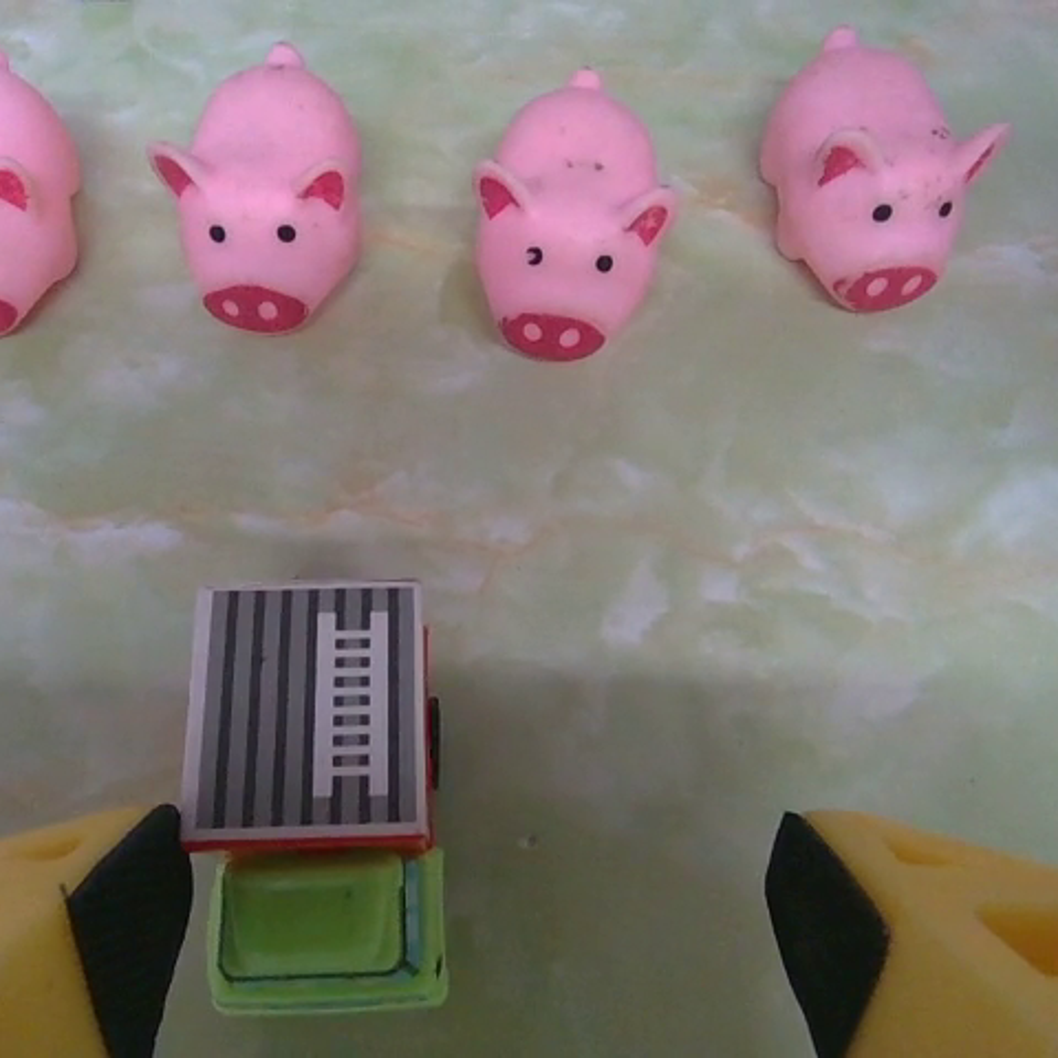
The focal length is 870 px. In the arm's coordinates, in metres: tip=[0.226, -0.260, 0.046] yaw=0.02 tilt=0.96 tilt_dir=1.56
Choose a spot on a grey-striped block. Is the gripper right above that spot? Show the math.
Grey-striped block: at (311, 719)
Spot straight below the gripper: (469, 832)
Offset right in the picture ≈ -0.019 m
Offset up in the picture ≈ 0.007 m
Picture right, in the arm's axes = (cos(yaw), sin(yaw)) = (cos(0.02), sin(0.02)) = (1.000, 0.020)
Picture up, in the arm's axes = (-sin(yaw), cos(yaw)) = (-0.020, 1.000)
Move = offset right * picture right + offset up * picture up = -0.019 * (1.000, 0.020) + 0.007 * (-0.020, 1.000) = (-0.019, 0.007) m
Target = tip + move = (0.226, -0.260) + (-0.019, 0.007) = (0.207, -0.253) m
Length of the move = sqrt((-0.019)^2 + 0.007^2) = 0.02025 m
Lined up (within 0.02 m)? 0.02025 >= 0.02, so no
